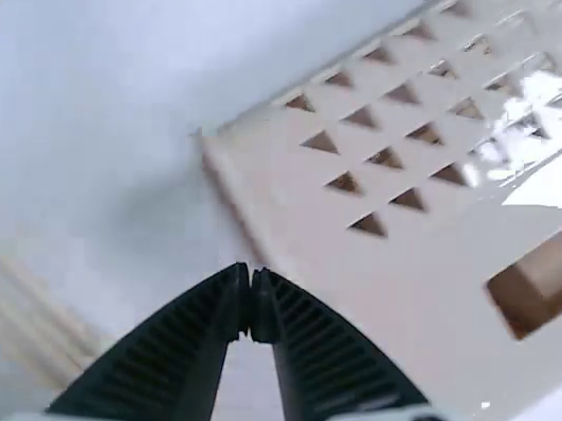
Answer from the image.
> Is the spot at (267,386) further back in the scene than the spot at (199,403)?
Yes.
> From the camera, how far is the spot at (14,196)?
233 mm.
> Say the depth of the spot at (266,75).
255 mm.
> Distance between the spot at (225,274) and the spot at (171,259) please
105 mm.
